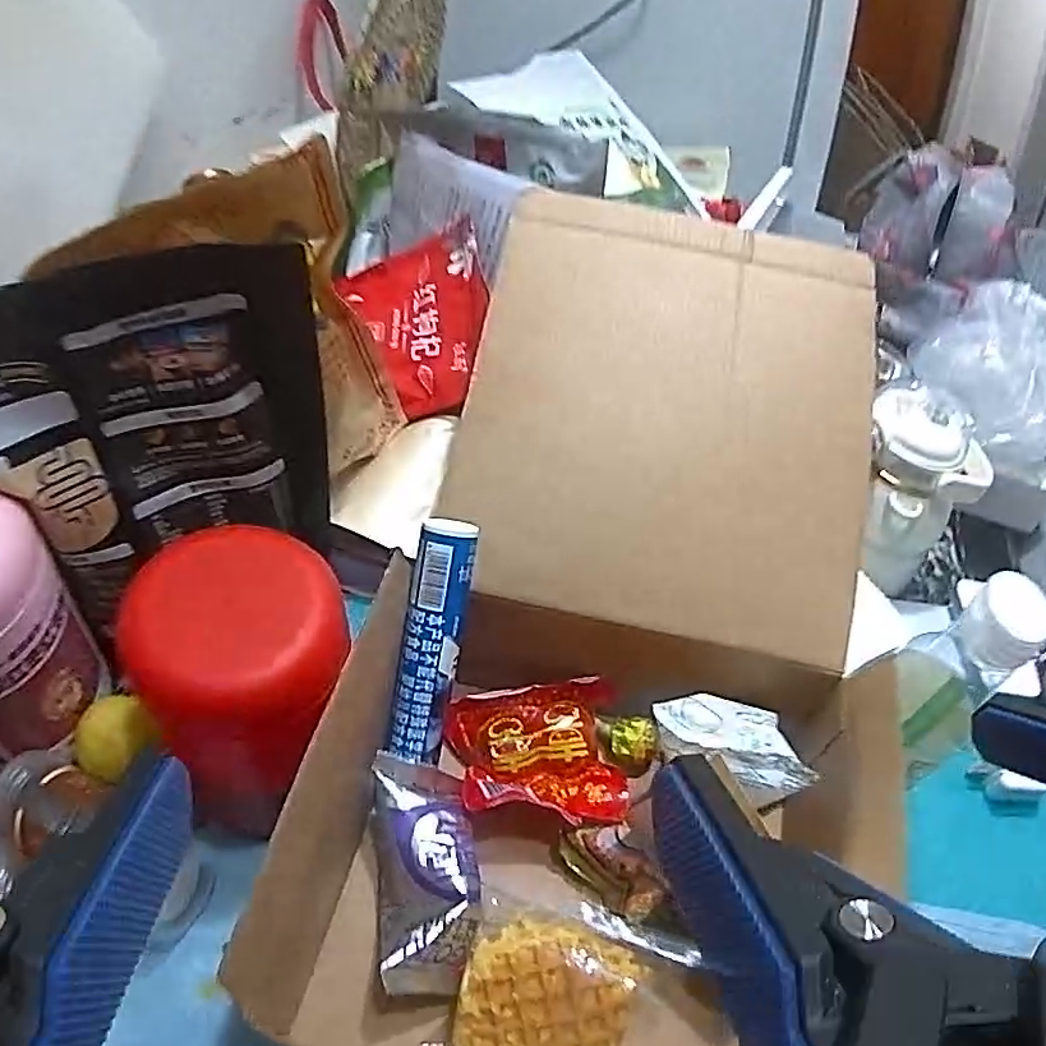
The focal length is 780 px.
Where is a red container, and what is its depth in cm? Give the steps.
Location: (235, 643)
Opposite edges: (118, 621), (322, 709)
Size in pixels = sqrt((322 - 118)^2 + (709 - 621)^2) = 222 px
True size ≈ 9.3 cm
Depth = focal length * true size / size in pixels = 780 * 9.3 / 222 = 32.7 cm
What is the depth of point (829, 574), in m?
0.37
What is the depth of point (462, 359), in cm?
50.2
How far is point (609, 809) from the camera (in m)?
0.38
